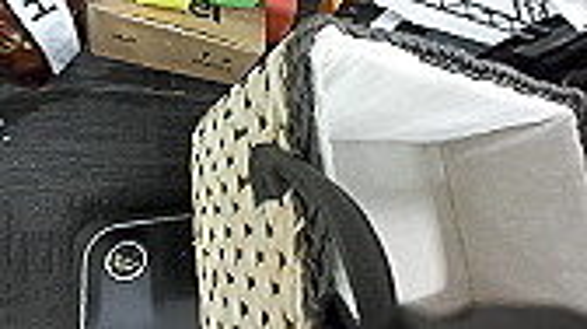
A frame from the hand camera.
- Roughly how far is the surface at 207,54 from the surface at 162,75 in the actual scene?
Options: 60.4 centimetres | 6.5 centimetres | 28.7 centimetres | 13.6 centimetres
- 13.6 centimetres
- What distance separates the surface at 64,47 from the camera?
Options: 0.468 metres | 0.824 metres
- 0.468 metres
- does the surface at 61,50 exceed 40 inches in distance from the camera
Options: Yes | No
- No
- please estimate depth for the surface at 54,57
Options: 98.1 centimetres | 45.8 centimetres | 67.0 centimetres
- 45.8 centimetres
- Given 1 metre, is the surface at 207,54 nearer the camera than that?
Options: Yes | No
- Yes
